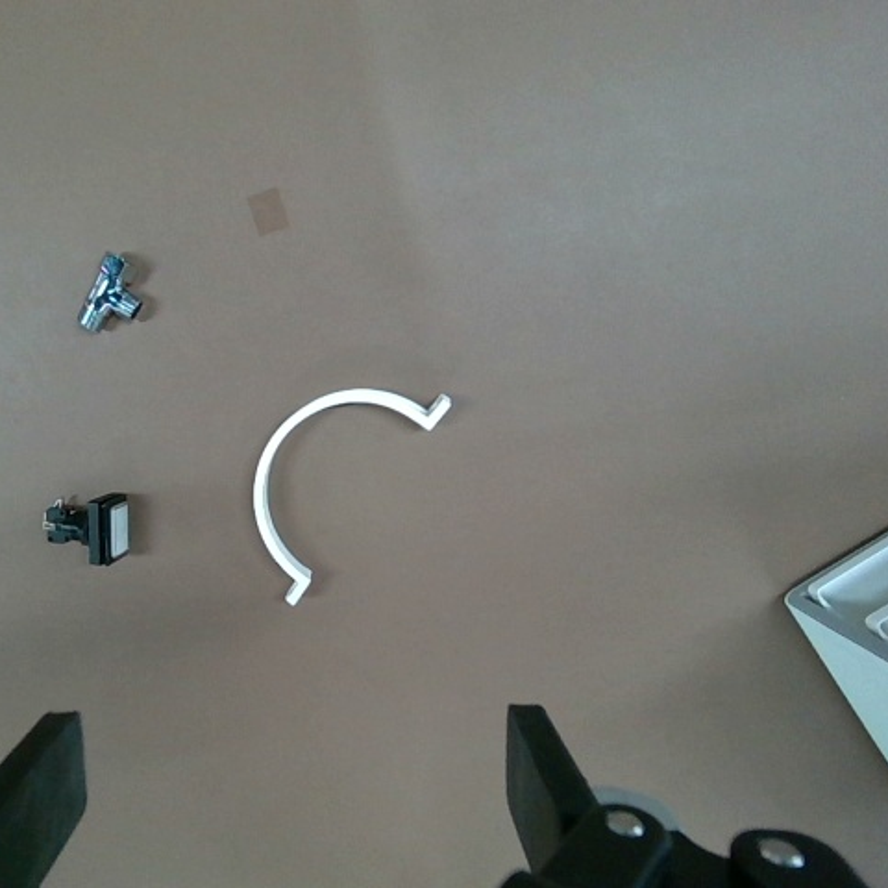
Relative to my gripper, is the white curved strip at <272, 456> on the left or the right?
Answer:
left
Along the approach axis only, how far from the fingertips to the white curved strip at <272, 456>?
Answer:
The white curved strip at <272, 456> is 0.38 metres ahead.
